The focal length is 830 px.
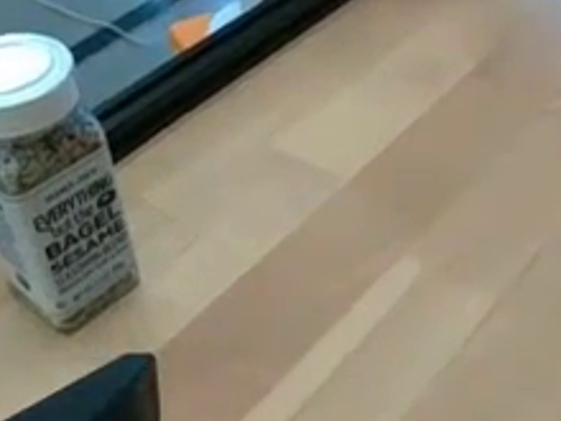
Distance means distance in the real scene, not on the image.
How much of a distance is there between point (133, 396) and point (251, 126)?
1.113 ft

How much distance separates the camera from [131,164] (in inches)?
16.09

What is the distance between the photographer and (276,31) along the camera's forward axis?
18.71 inches

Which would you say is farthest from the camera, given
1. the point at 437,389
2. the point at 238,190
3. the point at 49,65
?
the point at 238,190

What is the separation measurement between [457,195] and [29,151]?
7.67 inches

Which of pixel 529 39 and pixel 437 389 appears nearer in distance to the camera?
pixel 437 389

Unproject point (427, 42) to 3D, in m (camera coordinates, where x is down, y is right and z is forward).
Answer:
(-0.097, 0.085, 0.479)

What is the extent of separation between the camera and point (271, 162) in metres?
0.41

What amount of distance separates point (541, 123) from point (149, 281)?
0.700 ft

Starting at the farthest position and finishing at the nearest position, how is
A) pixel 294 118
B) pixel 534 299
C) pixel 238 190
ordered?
pixel 294 118
pixel 238 190
pixel 534 299

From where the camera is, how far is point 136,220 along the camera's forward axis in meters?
0.38

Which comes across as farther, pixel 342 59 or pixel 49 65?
pixel 342 59

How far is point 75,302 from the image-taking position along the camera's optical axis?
1.069 ft

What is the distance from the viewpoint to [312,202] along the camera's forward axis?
38.2 cm

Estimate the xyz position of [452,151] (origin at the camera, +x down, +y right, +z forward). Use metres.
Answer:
(-0.029, 0.085, 0.405)

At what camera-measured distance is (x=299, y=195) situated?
0.39 meters

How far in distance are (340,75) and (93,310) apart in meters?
0.20

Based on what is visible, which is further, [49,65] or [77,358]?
[77,358]

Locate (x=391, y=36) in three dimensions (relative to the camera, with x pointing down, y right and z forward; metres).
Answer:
(-0.100, 0.065, 0.483)

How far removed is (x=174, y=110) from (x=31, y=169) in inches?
6.15

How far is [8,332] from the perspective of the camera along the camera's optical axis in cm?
33.5

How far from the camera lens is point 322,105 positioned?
43.7cm

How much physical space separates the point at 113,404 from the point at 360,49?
1.337ft
